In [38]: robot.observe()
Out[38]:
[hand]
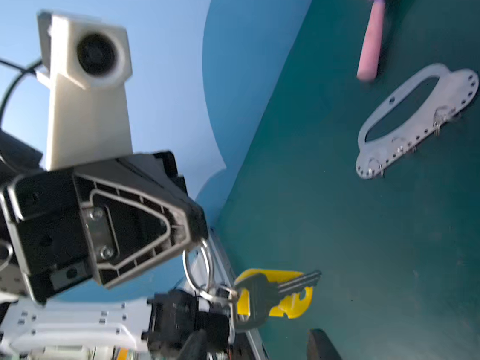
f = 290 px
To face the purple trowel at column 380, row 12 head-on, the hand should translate 180 mm to the right and 101 mm up.
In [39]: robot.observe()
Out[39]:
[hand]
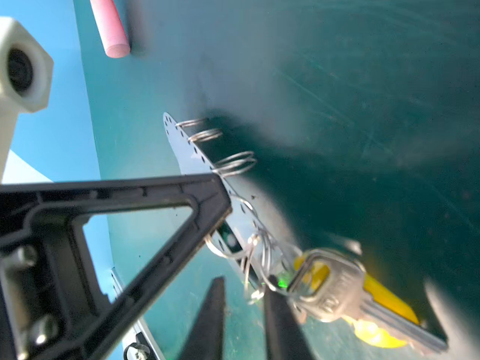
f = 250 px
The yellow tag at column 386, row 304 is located 52 mm from the end effector's fingertips.
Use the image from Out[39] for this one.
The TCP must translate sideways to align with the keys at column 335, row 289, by 33 mm to the right.
